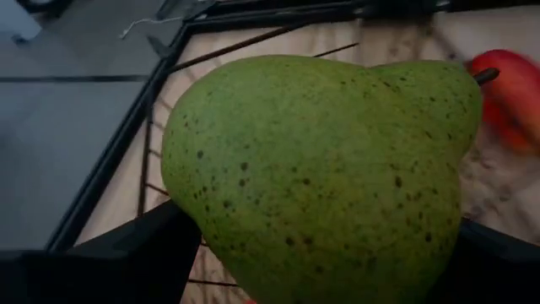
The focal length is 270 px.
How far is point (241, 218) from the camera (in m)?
0.061
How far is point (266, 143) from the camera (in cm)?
6.1
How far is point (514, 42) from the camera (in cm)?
32.7
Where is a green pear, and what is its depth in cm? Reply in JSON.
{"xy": [312, 155], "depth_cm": 5.8}
